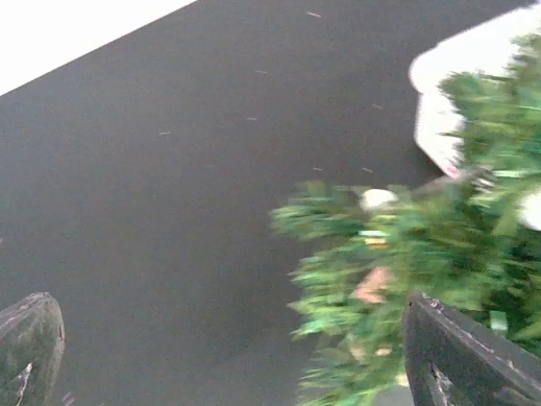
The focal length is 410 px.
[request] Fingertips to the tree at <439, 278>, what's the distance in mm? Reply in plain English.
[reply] It's 98 millimeters.
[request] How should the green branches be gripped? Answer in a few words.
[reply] Gently, without crushing them
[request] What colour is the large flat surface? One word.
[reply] Grey
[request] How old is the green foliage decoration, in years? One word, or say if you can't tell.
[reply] Unknown
